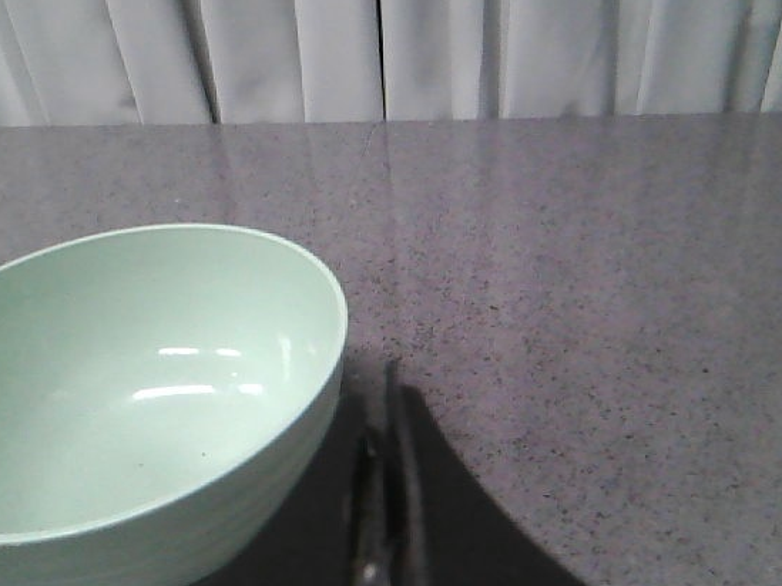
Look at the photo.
What is the depth gap between the gripper fingertips and the green bowl @ (126, 390), along the approach direction only?
[1] 38 centimetres
[2] 108 centimetres
[3] 65 centimetres
[4] 23 centimetres
4
What lateral offset separates the green bowl @ (126, 390) from the gripper's fingertips?
[1] 13 centimetres to the right
[2] 13 centimetres to the left
2
